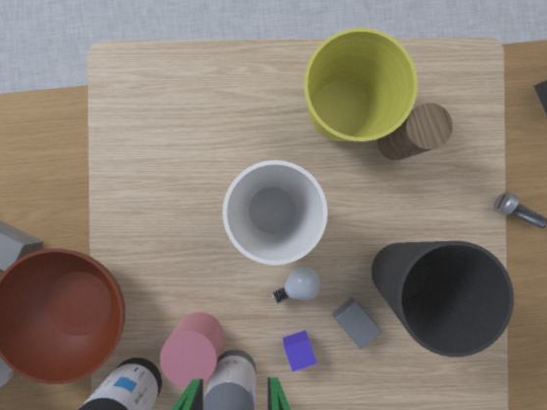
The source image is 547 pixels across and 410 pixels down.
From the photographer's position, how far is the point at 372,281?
14.49 inches

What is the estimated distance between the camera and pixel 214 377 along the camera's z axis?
316 millimetres

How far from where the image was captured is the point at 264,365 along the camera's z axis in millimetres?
366

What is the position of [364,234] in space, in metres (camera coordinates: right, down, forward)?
(0.093, 0.030, 0.368)

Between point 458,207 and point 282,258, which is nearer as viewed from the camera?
point 282,258

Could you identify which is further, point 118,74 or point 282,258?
point 118,74

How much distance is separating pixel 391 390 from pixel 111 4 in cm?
118.8

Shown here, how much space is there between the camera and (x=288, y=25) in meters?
1.05

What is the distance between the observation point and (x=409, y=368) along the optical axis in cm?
36.9

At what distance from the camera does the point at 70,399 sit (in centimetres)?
36.1

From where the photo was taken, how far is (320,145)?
0.37m

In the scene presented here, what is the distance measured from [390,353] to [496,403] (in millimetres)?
120

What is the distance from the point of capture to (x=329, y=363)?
36.7cm

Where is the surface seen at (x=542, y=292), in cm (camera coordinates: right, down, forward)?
(27.4, 9.0, 37.2)

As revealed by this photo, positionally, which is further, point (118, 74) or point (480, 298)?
point (118, 74)

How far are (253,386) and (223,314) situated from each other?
76 millimetres

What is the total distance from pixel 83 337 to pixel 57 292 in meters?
0.05
